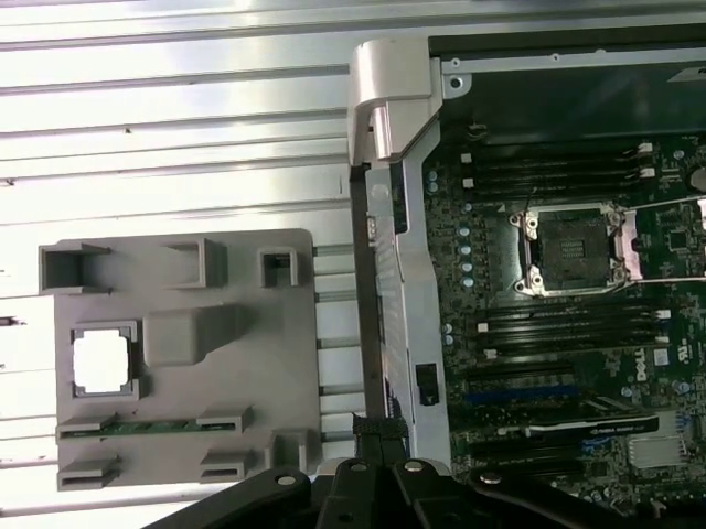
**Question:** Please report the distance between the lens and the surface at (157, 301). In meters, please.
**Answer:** 0.366 meters

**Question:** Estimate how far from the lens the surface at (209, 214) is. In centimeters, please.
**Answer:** 37.7 centimeters

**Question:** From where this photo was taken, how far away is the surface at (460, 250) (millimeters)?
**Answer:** 356 millimeters

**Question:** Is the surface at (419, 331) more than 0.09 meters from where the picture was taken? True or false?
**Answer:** true

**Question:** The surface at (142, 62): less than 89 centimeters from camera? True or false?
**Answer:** true

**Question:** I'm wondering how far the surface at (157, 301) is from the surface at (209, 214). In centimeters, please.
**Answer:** 8.5 centimeters

